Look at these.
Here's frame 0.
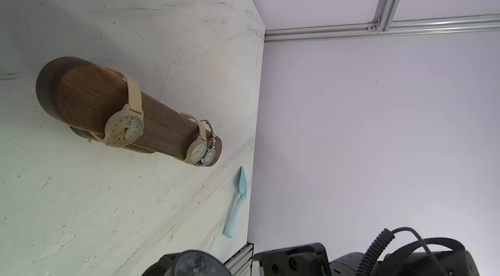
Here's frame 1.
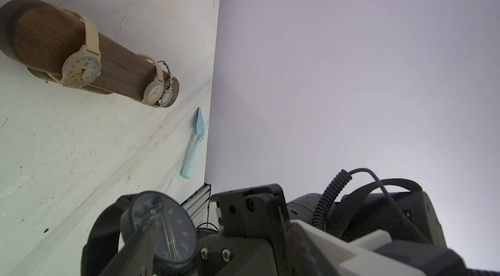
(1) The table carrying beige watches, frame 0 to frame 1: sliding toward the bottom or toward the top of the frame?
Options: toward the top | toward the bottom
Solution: toward the top
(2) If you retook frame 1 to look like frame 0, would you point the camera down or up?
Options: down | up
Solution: up
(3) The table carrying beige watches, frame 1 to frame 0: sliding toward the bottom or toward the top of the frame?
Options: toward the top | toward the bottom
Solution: toward the bottom
